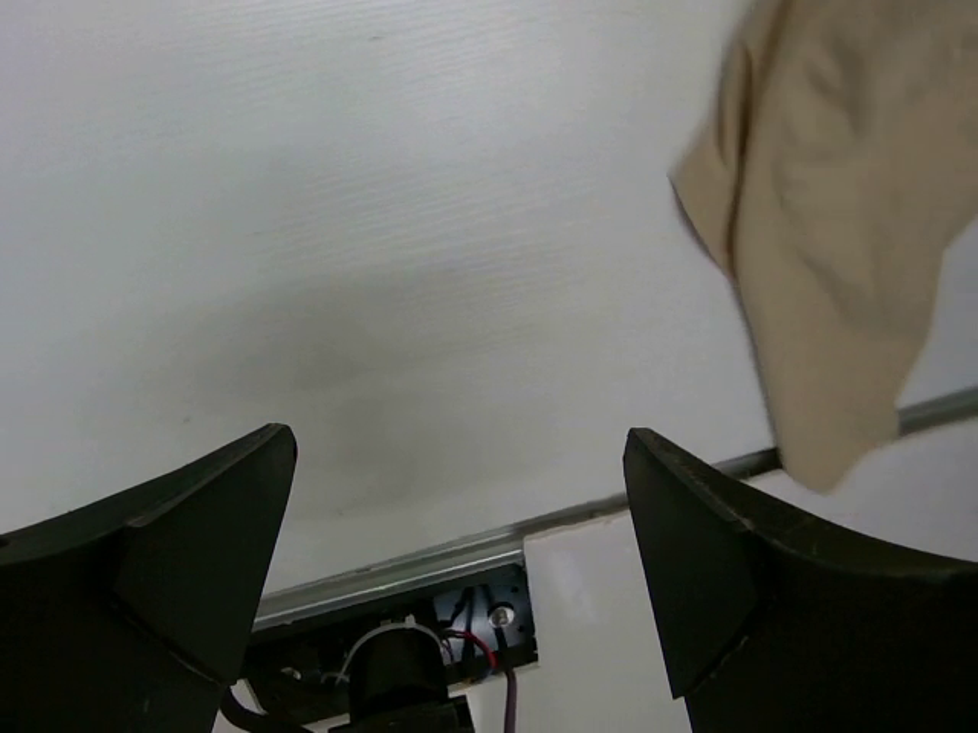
To reach the metal rail, the hand has to go right.
Measured at the fingertips, my distance to the beige t-shirt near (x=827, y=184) is 306 millimeters.
Along the tool axis, the metal rail sits beyond the tool tip by 82 millimeters.
